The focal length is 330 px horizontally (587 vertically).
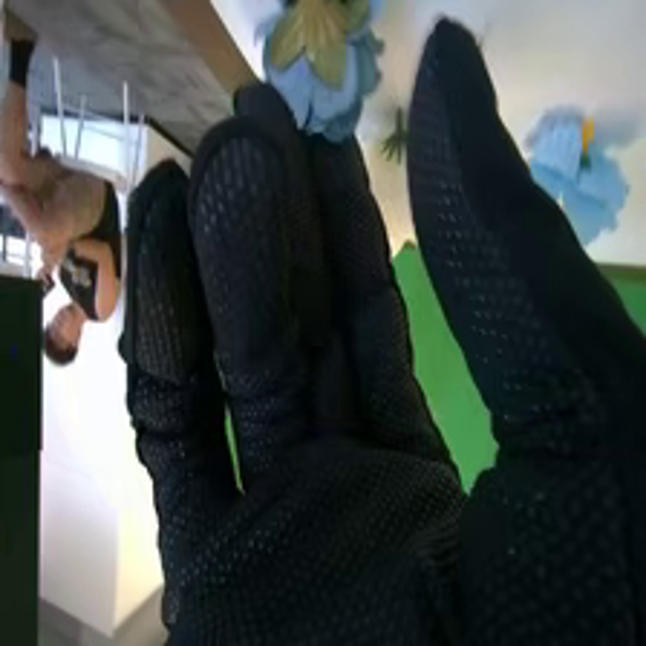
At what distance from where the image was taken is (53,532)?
100.62 inches

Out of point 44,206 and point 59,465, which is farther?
point 59,465

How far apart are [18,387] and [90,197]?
1954mm

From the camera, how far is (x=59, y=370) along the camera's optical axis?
2573 millimetres

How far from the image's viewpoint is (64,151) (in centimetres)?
241.9

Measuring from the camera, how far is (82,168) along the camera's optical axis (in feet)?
7.054

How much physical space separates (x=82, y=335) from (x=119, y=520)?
2.851 ft

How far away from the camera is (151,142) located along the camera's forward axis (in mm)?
2545

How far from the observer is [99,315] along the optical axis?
7.491 feet

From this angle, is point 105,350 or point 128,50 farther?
point 105,350

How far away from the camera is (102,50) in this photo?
6.125 ft

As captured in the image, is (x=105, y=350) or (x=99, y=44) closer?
(x=99, y=44)

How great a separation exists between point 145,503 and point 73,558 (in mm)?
531

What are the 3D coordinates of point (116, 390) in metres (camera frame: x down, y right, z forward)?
(0.306, -1.626, 2.514)

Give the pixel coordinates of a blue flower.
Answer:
(327, 87)

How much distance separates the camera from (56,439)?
8.418 ft

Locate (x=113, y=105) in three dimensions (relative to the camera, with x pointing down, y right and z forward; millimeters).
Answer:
(-895, -1567, 2385)

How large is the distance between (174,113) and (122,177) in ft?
1.559
